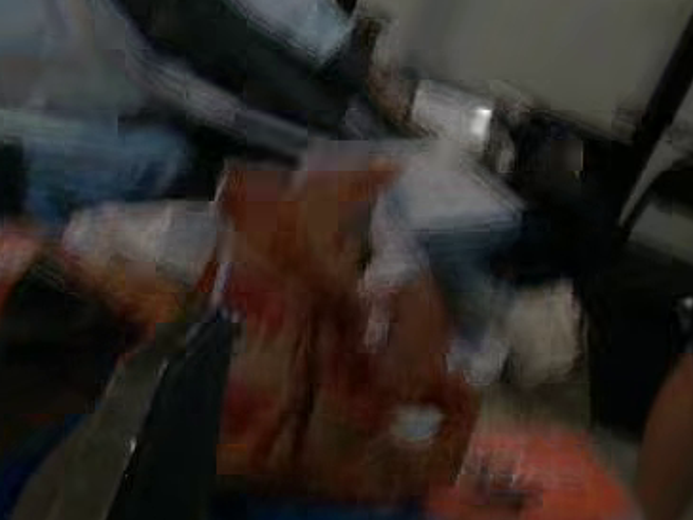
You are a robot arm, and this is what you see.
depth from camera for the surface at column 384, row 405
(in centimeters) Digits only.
23.0

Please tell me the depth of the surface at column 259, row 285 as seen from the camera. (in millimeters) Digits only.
212

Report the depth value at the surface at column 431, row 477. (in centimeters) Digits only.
24.0

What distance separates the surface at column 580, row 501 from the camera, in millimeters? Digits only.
296

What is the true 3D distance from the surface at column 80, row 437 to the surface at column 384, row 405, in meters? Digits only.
0.158

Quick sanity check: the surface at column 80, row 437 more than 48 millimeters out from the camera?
yes

